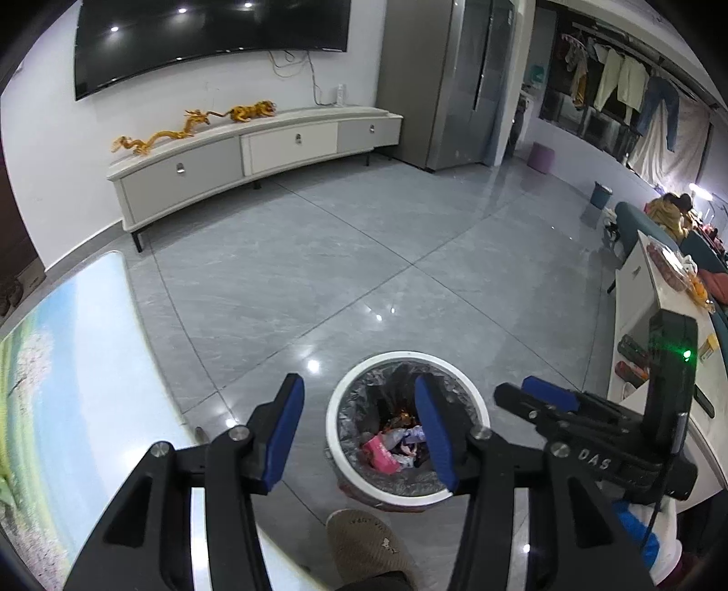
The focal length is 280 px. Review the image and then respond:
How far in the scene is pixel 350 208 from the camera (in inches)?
51.64

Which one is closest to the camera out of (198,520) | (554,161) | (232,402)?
(198,520)

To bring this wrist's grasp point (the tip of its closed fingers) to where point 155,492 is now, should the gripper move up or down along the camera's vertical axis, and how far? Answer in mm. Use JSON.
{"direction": "down", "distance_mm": 18}

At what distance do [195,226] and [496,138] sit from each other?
8.340 ft

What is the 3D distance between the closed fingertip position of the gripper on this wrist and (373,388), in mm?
307

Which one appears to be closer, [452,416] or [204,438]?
[452,416]

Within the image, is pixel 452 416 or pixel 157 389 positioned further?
pixel 157 389

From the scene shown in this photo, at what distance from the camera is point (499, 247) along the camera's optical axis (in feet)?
4.032

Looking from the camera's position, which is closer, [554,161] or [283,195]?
[283,195]

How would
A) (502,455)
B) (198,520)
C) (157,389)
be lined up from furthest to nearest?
(157,389) → (198,520) → (502,455)

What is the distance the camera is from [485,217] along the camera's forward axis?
143.6 centimetres

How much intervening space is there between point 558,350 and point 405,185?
127.2cm

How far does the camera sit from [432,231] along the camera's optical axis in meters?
1.244

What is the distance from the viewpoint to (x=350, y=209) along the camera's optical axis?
1.305 metres

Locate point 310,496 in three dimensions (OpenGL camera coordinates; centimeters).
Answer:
(-10.8, -40.9, -49.2)

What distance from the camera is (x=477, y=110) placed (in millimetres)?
1665

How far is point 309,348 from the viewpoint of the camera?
0.758 meters

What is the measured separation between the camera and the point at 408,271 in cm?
101.8

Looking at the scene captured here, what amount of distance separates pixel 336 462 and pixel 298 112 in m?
1.673

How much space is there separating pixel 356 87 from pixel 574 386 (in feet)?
7.054

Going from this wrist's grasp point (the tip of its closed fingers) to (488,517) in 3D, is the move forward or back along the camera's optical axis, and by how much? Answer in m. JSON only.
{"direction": "back", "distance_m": 0.080}

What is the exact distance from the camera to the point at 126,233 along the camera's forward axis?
107.8 cm

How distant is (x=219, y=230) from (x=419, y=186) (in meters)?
1.198

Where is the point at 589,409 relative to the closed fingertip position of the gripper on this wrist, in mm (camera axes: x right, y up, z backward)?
(192, -52, -32)

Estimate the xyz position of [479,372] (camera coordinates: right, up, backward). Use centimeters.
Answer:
(34.7, -19.3, -74.5)

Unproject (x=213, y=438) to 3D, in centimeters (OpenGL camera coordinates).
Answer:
(-35.3, -31.8, -54.9)

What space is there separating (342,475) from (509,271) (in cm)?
110.0
